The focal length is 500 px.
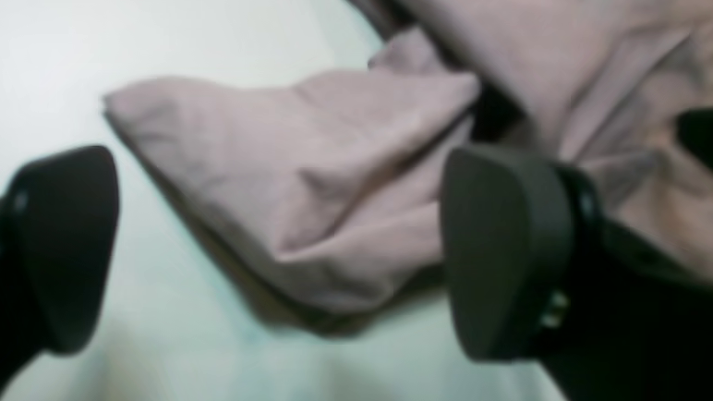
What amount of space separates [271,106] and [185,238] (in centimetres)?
6.9

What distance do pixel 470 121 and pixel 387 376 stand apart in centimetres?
13.9

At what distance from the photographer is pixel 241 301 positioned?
204 millimetres

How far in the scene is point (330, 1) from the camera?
0.863 ft

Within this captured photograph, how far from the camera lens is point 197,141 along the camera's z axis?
7.61 inches

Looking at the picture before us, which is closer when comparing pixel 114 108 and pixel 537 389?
pixel 114 108

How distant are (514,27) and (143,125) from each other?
20.4 cm

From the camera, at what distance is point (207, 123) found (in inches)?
7.75

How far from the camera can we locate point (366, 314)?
0.230 metres

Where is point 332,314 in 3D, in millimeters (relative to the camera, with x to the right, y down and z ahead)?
(-11, 51, 222)

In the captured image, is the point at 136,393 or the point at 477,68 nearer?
the point at 136,393

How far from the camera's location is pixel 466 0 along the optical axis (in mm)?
278

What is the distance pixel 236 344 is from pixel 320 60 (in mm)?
142

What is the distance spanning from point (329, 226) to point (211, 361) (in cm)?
7.2

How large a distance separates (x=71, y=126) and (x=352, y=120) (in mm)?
121

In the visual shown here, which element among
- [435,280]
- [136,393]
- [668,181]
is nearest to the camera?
[136,393]

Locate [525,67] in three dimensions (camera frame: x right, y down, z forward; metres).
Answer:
(0.086, -0.069, 0.278)

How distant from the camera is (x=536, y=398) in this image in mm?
263

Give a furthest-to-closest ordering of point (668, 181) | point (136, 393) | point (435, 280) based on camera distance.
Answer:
point (668, 181), point (435, 280), point (136, 393)

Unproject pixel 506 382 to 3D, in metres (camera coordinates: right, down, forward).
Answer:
(0.072, 0.089, 0.257)

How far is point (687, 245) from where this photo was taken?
0.343 meters

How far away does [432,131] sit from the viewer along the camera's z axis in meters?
0.251

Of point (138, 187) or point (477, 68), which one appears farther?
point (477, 68)
